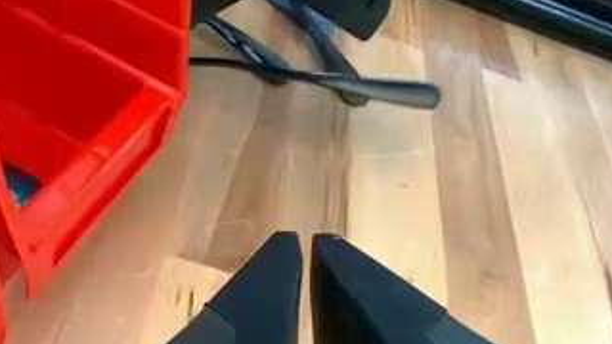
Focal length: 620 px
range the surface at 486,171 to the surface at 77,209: 25cm.
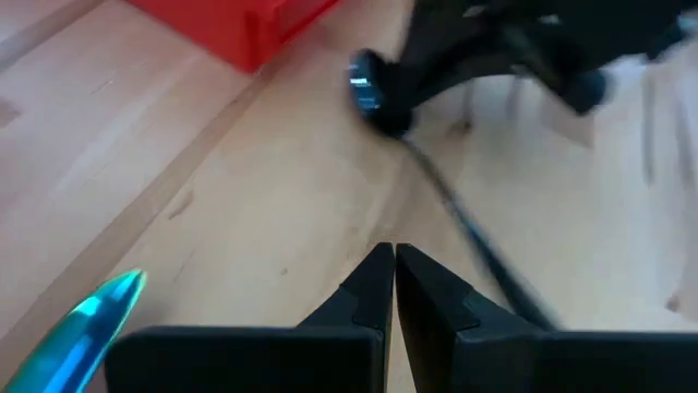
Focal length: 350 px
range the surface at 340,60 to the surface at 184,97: 11cm.
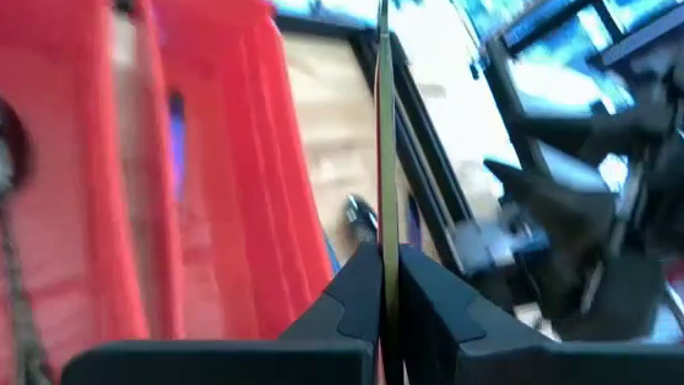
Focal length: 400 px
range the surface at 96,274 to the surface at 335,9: 43cm.
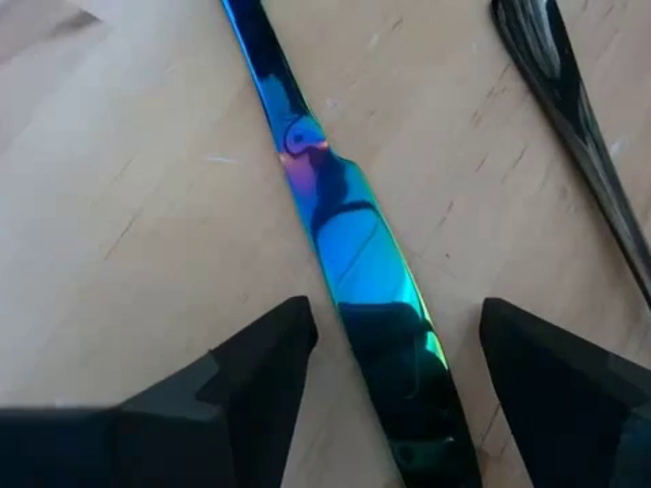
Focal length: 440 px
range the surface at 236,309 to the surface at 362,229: 3cm.
